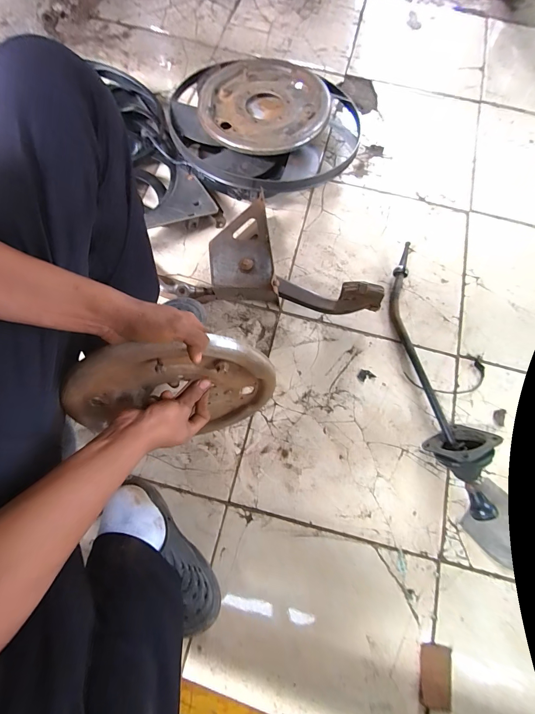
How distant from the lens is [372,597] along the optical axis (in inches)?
21.48

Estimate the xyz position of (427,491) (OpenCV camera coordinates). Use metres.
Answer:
(0.300, 0.252, 0.596)

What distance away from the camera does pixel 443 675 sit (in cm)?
50.0

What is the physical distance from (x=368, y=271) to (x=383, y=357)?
0.682 ft

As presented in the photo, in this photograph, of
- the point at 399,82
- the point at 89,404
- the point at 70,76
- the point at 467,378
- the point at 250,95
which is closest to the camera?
the point at 70,76

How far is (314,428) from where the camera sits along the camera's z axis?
0.63 meters

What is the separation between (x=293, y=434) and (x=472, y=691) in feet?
1.59

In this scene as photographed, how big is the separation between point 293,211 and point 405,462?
621 millimetres

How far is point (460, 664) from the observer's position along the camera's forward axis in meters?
0.51

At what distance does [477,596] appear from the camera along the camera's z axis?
0.55 m

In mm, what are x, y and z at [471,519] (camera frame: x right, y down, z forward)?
(368, 293, 575)

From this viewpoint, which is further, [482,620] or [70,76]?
[482,620]

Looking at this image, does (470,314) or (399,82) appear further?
(399,82)

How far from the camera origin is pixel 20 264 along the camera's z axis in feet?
1.01

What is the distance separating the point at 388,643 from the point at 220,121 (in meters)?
1.06

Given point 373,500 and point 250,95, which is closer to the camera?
point 373,500

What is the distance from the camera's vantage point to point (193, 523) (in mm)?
581

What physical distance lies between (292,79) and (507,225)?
61.2cm

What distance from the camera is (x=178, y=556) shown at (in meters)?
0.50

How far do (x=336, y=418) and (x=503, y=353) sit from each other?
0.38 metres

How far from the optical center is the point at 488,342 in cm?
66.7

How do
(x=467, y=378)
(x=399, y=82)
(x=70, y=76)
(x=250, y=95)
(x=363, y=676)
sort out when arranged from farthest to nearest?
(x=399, y=82)
(x=250, y=95)
(x=467, y=378)
(x=363, y=676)
(x=70, y=76)

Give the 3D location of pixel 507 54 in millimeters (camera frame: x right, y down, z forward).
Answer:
(677, -855, 898)
